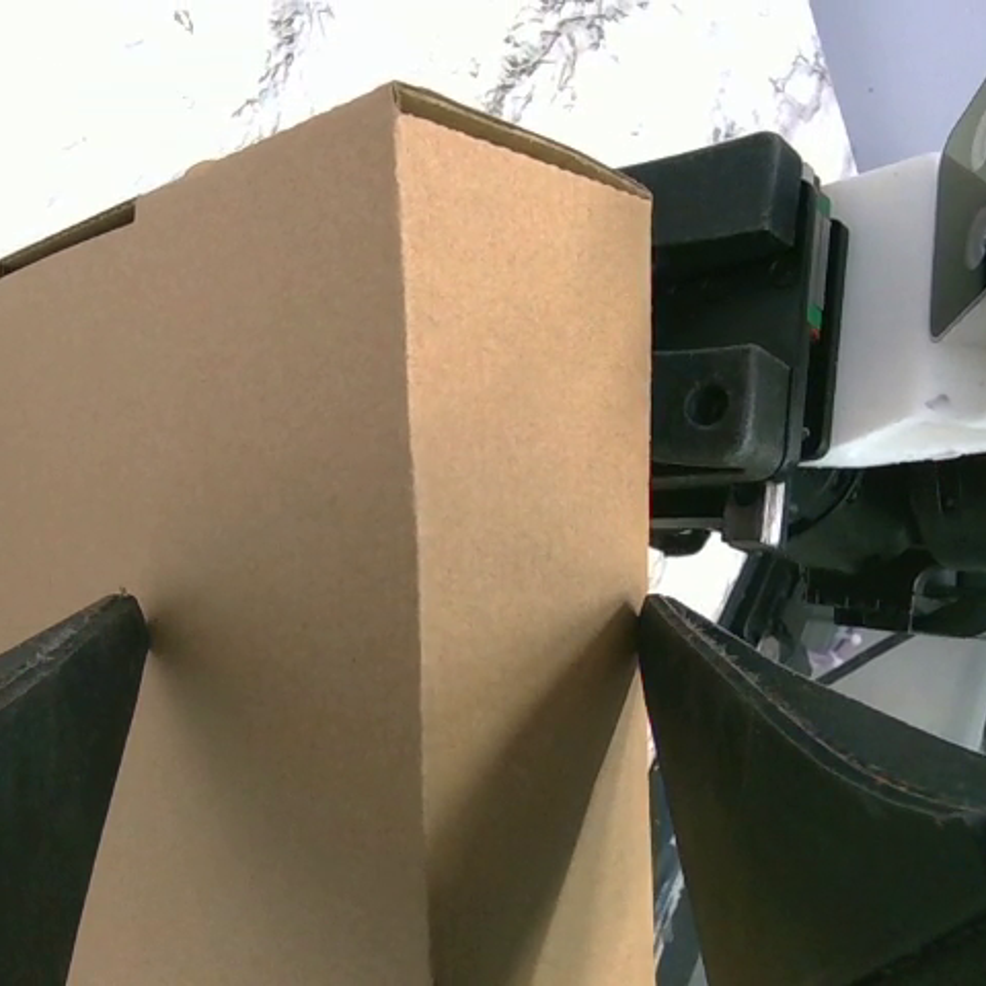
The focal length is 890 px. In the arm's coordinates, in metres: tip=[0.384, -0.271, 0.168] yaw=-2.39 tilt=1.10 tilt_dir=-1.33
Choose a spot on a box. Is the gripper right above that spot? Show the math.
Box: at (280, 395)
Where the gripper would land: (388, 615)
Offset right in the image: about -0.029 m
Offset up in the image: about 0.033 m
Image right, in the arm's axes = (cos(yaw), sin(yaw)) = (cos(-2.39), sin(-2.39)) = (-0.731, -0.683)
Image up, in the arm's axes = (-sin(yaw), cos(yaw)) = (0.683, -0.731)
Move = offset right * image right + offset up * image up = -0.029 * (-0.731, -0.683) + 0.033 * (0.683, -0.731) = (0.044, -0.004) m
Goal = tip + move = (0.384, -0.271) + (0.044, -0.004) = (0.428, -0.275) m
Distance to move = sqrt(0.044^2 + (-0.004)^2) = 0.044 m
Lined up (within 0.02 m)? 0.044 >= 0.02, so no
